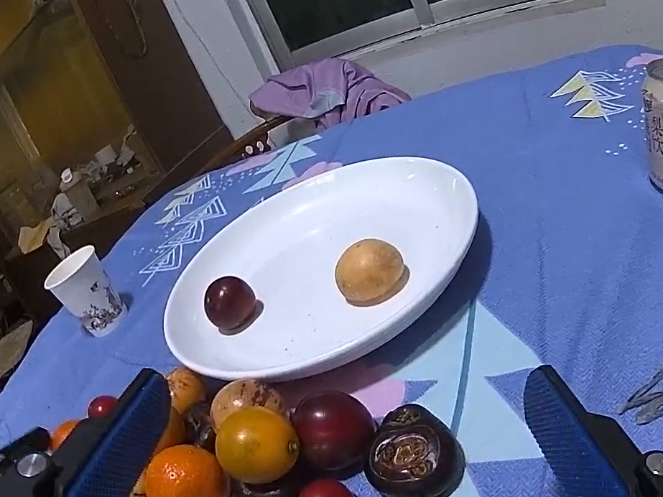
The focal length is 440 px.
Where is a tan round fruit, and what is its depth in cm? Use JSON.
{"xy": [370, 273], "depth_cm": 28.1}
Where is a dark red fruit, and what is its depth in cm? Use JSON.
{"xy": [229, 304], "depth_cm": 31.3}
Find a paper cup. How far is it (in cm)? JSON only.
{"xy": [85, 293], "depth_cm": 40.4}
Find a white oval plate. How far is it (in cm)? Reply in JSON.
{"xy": [419, 202], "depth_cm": 36.3}
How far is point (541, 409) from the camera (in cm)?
10.1
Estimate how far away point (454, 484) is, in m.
0.176
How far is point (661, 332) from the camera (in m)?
0.185
